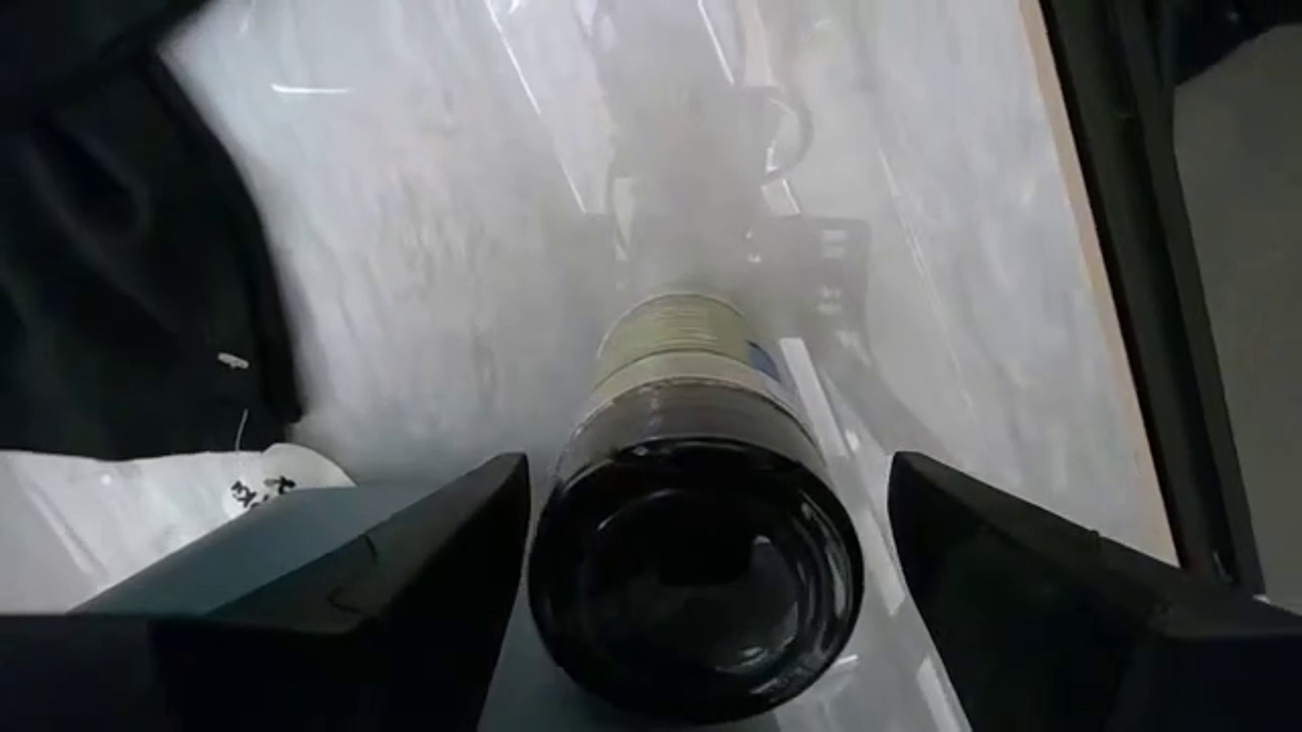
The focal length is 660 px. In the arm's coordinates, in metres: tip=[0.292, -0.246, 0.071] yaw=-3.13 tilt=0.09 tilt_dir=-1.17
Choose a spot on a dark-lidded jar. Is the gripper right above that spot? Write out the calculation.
Dark-lidded jar: at (682, 367)
Going straight down, the gripper lands at: (716, 486)
Error right in the image: about -0.006 m
Error up in the image: about 0.018 m
Image right, in the arm's axes = (cos(yaw), sin(yaw)) = (cos(-3.13), sin(-3.13)) = (-1.000, -0.012)
Image up, in the arm's axes = (-sin(yaw), cos(yaw)) = (0.012, -1.000)
Move = error right * image right + error up * image up = -0.006 * (-1.000, -0.012) + 0.018 * (0.012, -1.000) = (0.006, -0.018) m
Goal = tip + move = (0.292, -0.246) + (0.006, -0.018) = (0.298, -0.264) m
Distance to move = sqrt(0.006^2 + (-0.018)^2) = 0.019 m
Lined up (within 0.02 m)? 0.019 < 0.02, so yes
